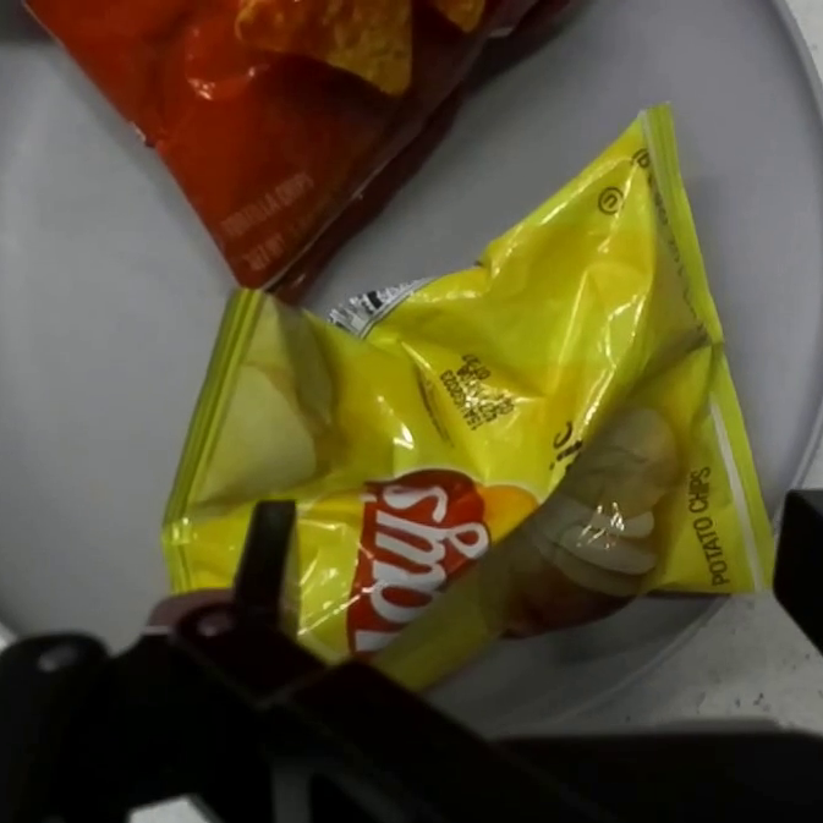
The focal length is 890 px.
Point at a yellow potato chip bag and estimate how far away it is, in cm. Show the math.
Position in the image: (490, 423)
Edges: (169, 505), (722, 344)
Apparent span = sqrt((722 - 169)^2 + (505 - 344)^2) = 576 px
Physical span: about 14.6 cm
Distance from the camera = focal length * physical span / apparent span = 890 * 14.6 / 576 = 22.6 cm
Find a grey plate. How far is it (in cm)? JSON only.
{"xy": [34, 276], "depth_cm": 22.8}
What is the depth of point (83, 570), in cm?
23.1
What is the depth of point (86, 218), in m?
0.229
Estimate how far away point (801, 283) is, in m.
0.261
